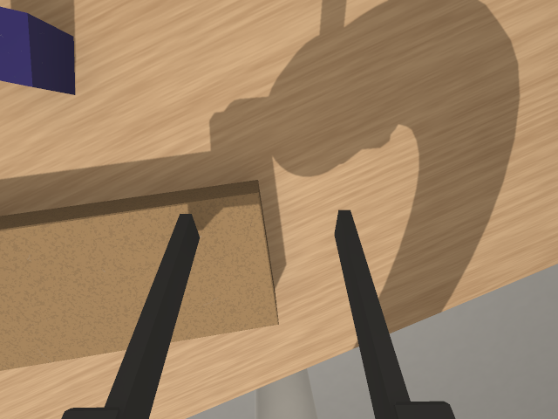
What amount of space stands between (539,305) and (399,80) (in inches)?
63.42

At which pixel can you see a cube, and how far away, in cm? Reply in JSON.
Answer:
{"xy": [35, 53], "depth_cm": 14.0}

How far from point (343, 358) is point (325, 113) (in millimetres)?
1291

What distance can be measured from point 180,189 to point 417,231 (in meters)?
0.203

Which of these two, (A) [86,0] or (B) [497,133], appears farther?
(B) [497,133]

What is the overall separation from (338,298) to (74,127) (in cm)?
25.2

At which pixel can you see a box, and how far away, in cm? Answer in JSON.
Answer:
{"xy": [112, 265], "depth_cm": 16.6}

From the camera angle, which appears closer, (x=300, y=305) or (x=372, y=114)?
(x=372, y=114)

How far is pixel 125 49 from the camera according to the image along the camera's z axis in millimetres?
170

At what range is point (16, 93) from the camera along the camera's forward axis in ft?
0.564

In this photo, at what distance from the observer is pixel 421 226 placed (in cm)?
22.8

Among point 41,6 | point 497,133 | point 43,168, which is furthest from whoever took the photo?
point 497,133

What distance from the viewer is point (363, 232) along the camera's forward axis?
0.736 ft

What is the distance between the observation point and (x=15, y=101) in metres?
0.173

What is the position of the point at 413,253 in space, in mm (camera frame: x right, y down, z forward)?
(123, 40, 235)

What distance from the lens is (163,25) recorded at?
0.168 meters

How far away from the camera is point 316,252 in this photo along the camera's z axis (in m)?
0.226

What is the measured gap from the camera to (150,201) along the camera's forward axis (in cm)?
17.7

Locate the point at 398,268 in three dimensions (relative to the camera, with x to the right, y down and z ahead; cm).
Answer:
(11.0, 5.4, 23.8)
